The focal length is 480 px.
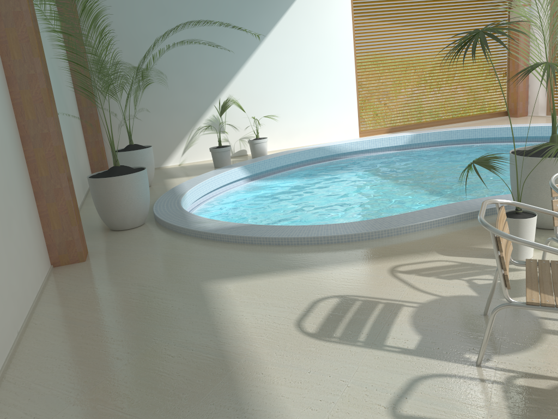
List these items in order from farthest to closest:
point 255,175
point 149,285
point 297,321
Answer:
point 255,175, point 149,285, point 297,321

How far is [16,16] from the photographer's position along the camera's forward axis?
401cm

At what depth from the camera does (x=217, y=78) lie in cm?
973

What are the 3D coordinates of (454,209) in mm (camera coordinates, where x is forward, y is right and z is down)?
(4706, 1712, -3)

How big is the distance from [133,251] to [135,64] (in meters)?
5.66

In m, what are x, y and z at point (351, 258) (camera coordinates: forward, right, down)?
(3.96, 0.60, 0.40)

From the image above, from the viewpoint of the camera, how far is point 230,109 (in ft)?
32.6

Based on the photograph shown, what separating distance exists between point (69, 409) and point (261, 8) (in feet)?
29.0

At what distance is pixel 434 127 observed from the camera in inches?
447

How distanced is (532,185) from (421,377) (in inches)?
94.0

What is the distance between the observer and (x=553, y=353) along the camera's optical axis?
8.00ft

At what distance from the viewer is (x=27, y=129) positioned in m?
4.21

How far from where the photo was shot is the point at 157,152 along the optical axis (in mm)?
9709

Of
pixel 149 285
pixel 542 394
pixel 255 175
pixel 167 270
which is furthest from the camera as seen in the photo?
pixel 255 175

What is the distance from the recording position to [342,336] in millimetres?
2801

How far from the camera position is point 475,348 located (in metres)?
2.55

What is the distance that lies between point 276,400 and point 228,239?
8.25 ft

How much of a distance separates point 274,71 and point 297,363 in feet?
27.2

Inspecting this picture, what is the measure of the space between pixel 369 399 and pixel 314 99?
346 inches

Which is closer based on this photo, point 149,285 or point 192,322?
point 192,322

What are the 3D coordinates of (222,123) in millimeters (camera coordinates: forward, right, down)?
(9115, -1064, -1629)

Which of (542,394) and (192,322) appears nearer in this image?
(542,394)

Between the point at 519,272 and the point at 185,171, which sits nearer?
the point at 519,272
